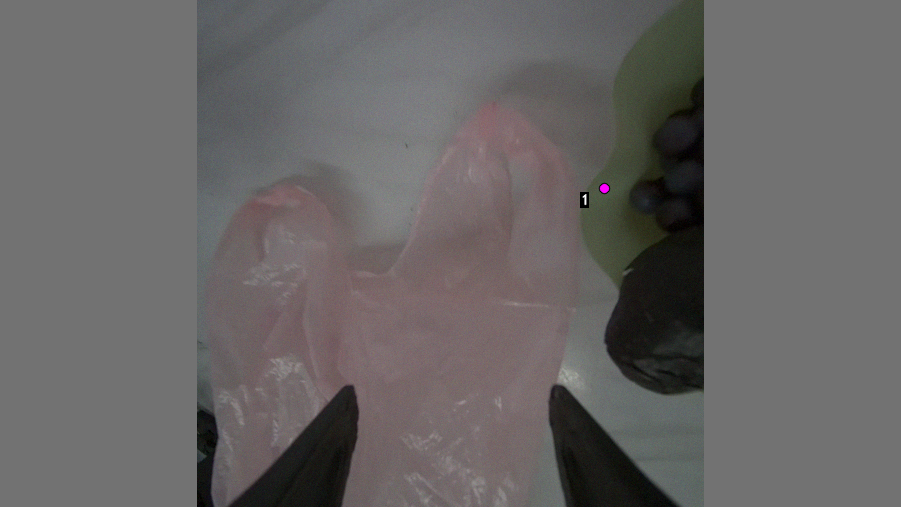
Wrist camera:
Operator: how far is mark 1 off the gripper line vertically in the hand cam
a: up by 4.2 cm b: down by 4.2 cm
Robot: a: up by 4.2 cm
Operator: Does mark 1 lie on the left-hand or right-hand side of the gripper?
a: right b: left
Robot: a: right
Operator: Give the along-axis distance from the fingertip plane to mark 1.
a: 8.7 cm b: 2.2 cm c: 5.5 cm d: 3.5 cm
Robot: a: 8.7 cm
